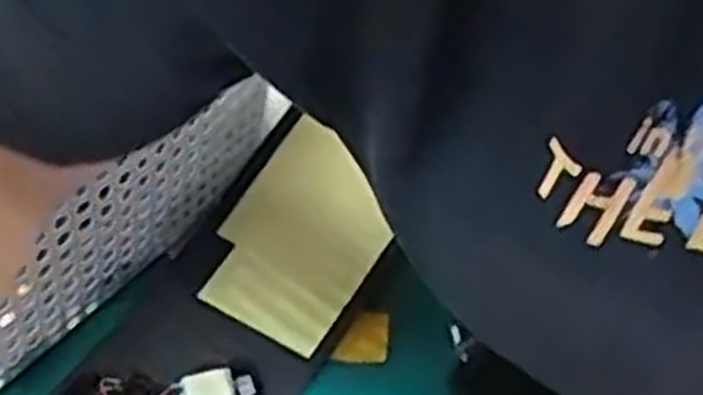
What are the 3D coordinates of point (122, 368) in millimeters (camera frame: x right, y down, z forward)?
(-122, 91, 520)

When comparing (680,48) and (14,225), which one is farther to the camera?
(14,225)

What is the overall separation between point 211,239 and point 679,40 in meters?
0.39

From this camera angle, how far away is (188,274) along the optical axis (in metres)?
0.56

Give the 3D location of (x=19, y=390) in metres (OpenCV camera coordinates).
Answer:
(-0.171, 0.100, 0.503)

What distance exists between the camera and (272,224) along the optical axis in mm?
576

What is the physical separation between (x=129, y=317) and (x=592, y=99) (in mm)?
370

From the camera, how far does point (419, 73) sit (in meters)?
0.25

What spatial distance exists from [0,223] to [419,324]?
289mm

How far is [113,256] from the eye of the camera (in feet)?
1.71

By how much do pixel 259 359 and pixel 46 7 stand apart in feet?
0.98

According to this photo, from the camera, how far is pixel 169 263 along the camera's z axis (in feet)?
1.86

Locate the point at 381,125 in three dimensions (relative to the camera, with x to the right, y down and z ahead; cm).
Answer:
(0.9, -2.0, 28.2)

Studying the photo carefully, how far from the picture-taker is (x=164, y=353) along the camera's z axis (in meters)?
0.53

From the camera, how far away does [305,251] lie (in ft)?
1.89

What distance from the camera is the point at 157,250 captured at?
0.56m

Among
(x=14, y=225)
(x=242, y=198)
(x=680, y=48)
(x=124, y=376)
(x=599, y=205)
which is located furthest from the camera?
(x=242, y=198)

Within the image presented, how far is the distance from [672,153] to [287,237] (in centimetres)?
35.8

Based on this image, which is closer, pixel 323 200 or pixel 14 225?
pixel 14 225

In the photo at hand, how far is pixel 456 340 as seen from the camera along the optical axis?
0.54 metres

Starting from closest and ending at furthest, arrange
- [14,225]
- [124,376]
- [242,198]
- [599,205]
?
[599,205], [14,225], [124,376], [242,198]

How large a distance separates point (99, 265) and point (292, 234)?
117mm
